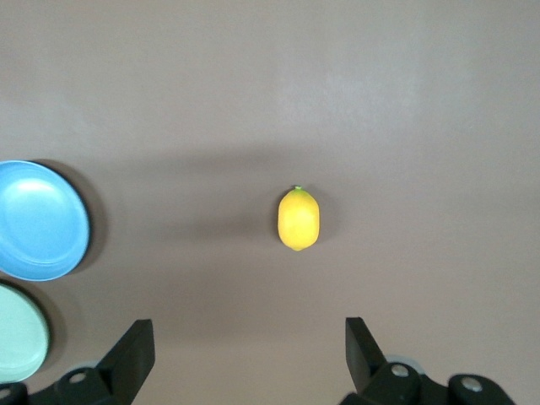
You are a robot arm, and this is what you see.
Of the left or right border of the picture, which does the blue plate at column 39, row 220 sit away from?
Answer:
right
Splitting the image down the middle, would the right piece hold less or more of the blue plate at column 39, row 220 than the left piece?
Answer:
less
